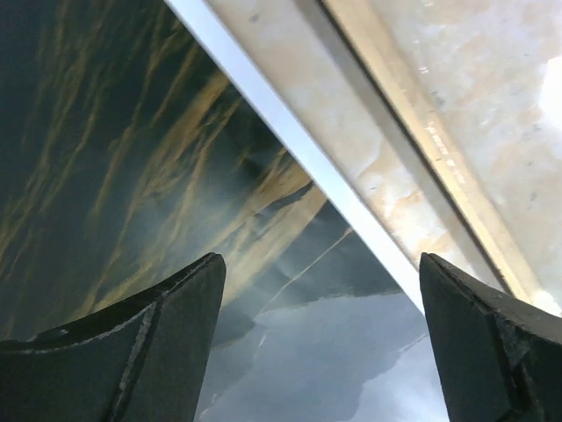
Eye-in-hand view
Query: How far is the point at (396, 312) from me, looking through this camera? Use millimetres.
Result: Approximately 222mm.
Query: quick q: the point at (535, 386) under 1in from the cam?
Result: No
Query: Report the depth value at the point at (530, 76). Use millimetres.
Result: Close to 180mm.
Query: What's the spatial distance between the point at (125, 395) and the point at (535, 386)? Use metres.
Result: Somewhere around 0.078m.
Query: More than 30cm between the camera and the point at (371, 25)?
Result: No
